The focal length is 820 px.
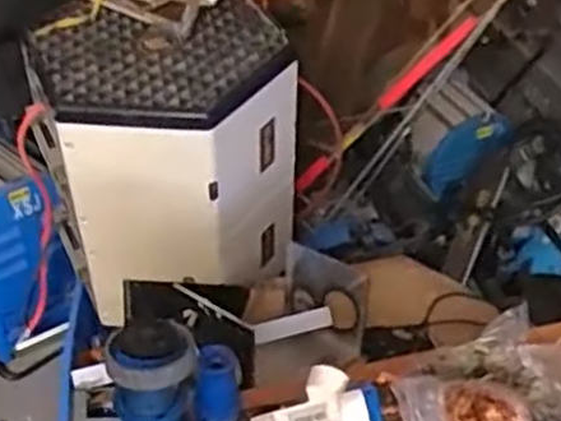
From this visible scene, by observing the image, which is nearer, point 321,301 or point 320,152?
point 321,301

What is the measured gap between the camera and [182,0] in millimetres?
1531

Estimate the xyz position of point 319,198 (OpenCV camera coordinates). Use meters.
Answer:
(0.099, -0.030, 2.097)

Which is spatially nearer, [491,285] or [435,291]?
[435,291]

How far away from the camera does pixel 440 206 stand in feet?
7.791

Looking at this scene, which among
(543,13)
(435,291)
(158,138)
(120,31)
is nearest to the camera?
(158,138)

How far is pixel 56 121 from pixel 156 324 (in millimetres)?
508

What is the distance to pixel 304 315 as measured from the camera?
1631 mm

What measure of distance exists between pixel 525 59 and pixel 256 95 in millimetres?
1284

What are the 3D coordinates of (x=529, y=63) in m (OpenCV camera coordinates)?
(0.740, -0.436, 2.495)

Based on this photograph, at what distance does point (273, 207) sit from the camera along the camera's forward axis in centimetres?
175.6

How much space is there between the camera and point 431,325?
168.2 centimetres

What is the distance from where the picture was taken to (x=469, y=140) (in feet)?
7.759

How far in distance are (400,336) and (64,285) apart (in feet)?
2.650

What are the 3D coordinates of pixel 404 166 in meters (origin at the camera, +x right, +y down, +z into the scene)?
(0.362, -0.127, 2.417)

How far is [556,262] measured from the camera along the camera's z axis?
1.868 m

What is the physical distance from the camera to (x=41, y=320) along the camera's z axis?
1.976 meters

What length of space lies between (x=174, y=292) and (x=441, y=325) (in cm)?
54.9

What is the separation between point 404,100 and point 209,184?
70.8 cm

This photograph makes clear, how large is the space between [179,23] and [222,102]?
0.225 metres

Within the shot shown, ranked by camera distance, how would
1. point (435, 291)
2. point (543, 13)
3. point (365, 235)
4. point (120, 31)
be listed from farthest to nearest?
point (543, 13), point (365, 235), point (435, 291), point (120, 31)

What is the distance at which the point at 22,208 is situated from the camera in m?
1.834

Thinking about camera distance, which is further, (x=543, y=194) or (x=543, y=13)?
(x=543, y=13)
